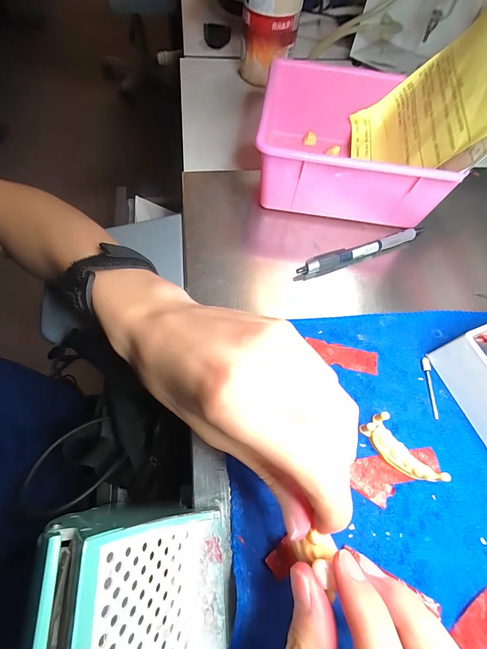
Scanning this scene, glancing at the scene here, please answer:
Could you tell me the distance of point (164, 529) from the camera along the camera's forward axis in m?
0.153

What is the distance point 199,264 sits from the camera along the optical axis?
270 millimetres

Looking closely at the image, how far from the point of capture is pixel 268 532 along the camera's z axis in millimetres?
176

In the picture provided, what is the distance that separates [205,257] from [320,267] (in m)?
0.106

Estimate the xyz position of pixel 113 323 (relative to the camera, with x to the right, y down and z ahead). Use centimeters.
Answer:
(-7.8, 0.0, 16.9)

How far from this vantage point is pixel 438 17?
1.320 feet

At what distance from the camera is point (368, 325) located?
0.249m

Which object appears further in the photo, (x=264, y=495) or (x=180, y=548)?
(x=264, y=495)

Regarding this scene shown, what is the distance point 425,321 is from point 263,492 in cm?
19.6

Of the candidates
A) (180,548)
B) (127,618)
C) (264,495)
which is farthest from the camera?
(264,495)

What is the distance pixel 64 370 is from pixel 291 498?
1.115 feet

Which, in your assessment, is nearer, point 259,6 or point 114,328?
point 114,328

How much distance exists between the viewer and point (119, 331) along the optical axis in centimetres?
16.7

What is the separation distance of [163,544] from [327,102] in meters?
0.433

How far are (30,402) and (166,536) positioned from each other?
10.63 inches

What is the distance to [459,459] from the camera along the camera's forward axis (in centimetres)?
20.4

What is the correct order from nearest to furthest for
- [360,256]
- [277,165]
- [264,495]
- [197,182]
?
[264,495] < [277,165] < [360,256] < [197,182]

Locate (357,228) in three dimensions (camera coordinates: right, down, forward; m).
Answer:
(0.115, -0.096, 0.304)

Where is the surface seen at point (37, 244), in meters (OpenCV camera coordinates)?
(-0.165, -0.063, 0.229)

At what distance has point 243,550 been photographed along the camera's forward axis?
170mm

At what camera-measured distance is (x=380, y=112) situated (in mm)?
337

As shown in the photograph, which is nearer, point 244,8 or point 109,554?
point 109,554

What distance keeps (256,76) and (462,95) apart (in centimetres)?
25.7
